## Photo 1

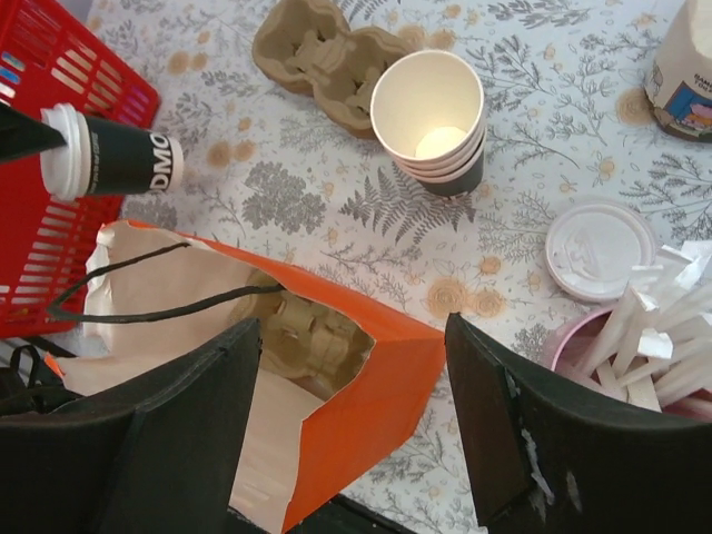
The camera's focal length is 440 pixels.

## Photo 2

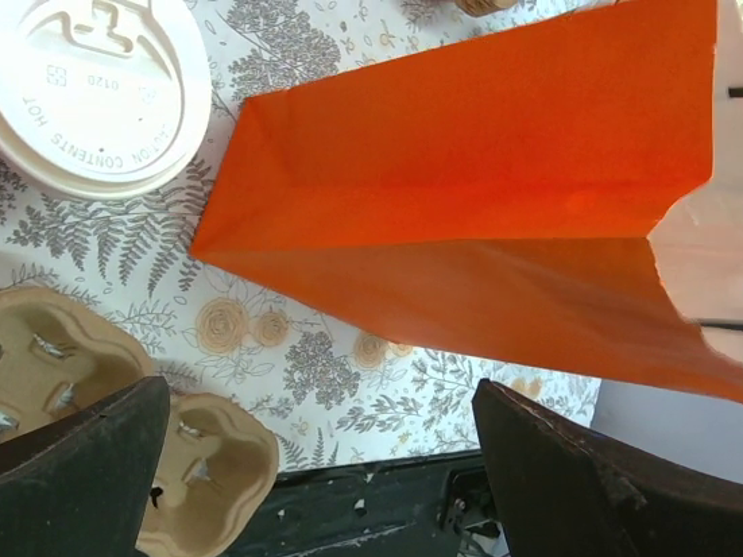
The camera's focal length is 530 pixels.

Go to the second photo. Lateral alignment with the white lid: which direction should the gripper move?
left
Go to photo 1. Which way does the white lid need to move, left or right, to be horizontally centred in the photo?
left
